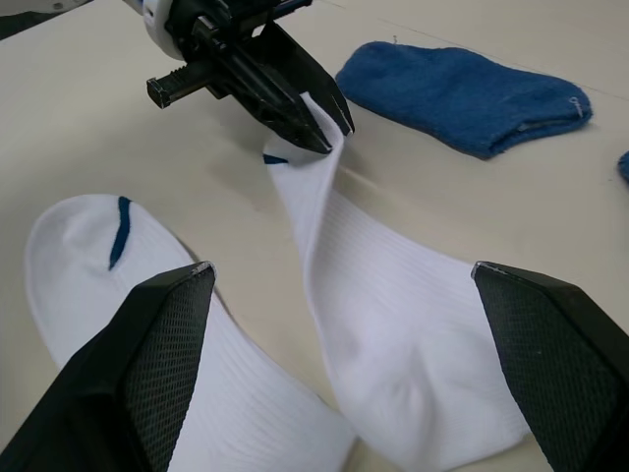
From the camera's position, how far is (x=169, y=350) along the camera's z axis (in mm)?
72

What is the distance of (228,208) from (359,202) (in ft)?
0.26

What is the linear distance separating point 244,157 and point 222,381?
0.15m

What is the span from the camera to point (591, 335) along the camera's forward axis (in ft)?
0.21

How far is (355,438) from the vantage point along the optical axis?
0.478 ft

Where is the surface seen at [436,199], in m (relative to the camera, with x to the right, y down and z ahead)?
(0.070, -0.019, 0.218)

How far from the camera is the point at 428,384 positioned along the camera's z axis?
0.15 meters

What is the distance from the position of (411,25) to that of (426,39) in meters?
0.03

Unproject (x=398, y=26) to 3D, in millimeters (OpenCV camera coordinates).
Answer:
(79, -191, 350)

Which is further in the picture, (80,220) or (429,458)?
(80,220)

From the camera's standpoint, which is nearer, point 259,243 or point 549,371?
point 549,371

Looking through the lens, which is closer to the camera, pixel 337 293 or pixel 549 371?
pixel 549 371

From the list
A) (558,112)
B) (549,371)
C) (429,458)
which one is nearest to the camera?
(549,371)

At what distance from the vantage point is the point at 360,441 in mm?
145

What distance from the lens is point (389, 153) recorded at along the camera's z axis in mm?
247

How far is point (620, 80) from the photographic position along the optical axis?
262mm

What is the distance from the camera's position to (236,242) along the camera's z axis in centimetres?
21.6

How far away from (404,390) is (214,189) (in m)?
0.16

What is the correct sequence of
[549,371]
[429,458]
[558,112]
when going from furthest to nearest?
[558,112], [429,458], [549,371]

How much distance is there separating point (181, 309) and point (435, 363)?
11.8 centimetres

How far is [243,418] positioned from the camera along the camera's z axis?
0.16 m

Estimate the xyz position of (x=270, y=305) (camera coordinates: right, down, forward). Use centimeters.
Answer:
(-2.1, 3.5, 18.7)

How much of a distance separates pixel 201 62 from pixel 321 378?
174mm
